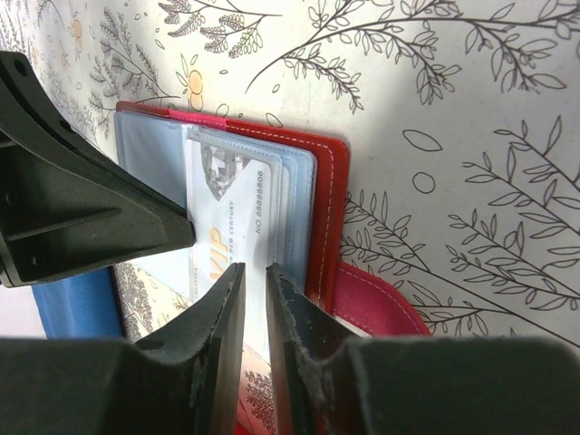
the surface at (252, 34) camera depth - 13.9 cm
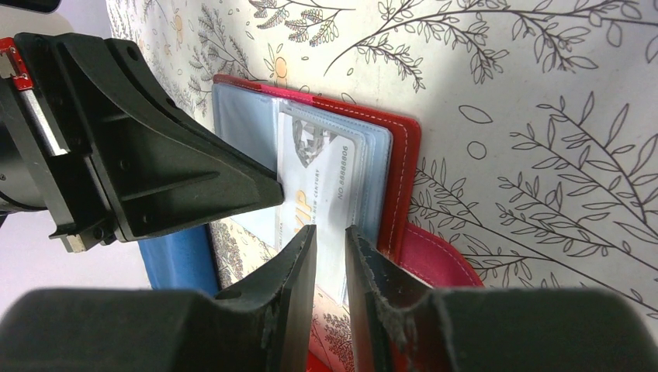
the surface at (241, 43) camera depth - 19.4 cm
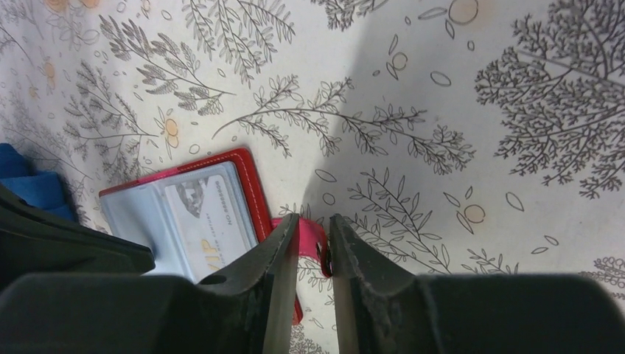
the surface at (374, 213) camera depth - 14.1 cm
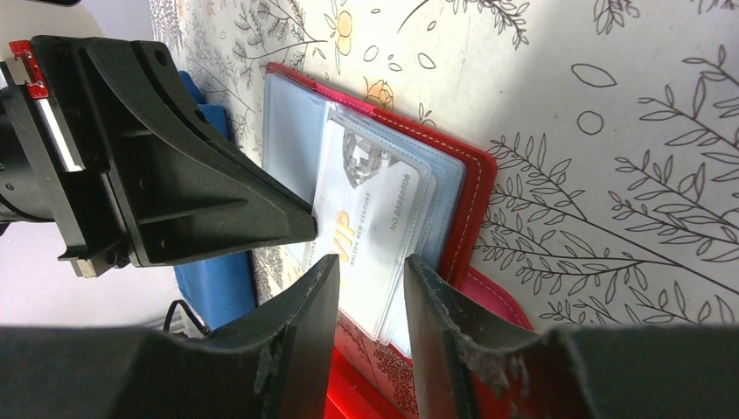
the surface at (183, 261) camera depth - 17.9 cm
